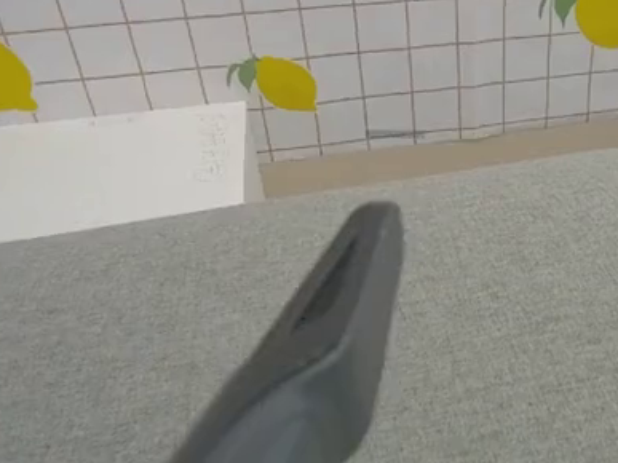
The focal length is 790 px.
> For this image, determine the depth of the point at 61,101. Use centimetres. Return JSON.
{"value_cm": 79.4}
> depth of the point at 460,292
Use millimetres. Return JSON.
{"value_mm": 242}
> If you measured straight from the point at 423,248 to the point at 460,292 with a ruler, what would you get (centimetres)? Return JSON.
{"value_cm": 2.8}
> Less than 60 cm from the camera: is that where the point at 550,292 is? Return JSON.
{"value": true}
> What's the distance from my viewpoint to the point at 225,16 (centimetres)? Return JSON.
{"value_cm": 74.6}
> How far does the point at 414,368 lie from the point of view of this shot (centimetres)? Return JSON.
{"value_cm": 22.0}
